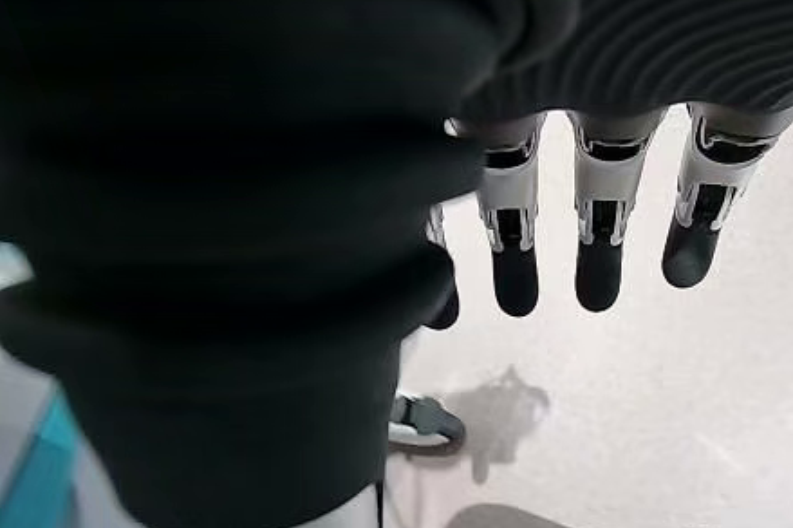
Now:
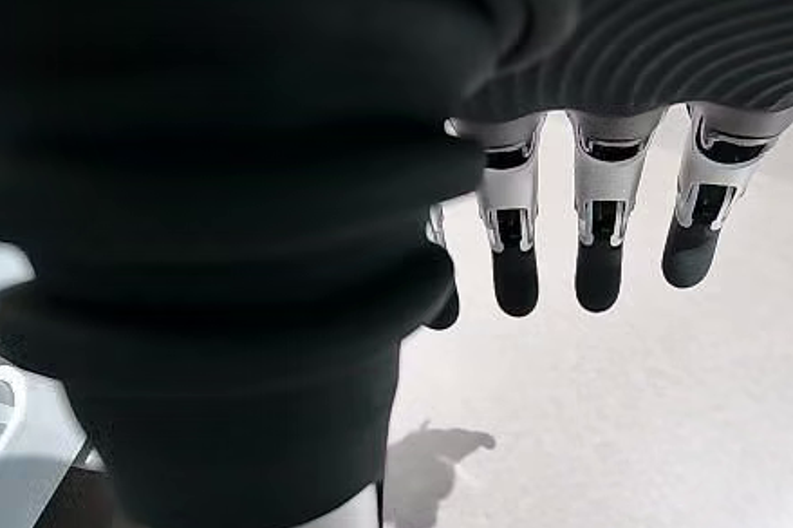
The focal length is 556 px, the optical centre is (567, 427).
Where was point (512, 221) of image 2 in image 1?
on the gripper
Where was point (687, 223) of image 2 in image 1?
on the gripper
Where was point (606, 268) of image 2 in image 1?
on the gripper
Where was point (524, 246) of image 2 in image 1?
on the gripper
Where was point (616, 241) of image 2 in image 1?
on the gripper
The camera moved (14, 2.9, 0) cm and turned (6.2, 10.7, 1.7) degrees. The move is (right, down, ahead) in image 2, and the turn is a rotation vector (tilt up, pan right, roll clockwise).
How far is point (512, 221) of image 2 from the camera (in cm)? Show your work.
Same point in image 1: it moves with the camera, so can't triangulate
Depth ≈ 14.1 cm
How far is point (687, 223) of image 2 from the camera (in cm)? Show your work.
Same point in image 1: it moves with the camera, so can't triangulate
Depth ≈ 14.3 cm
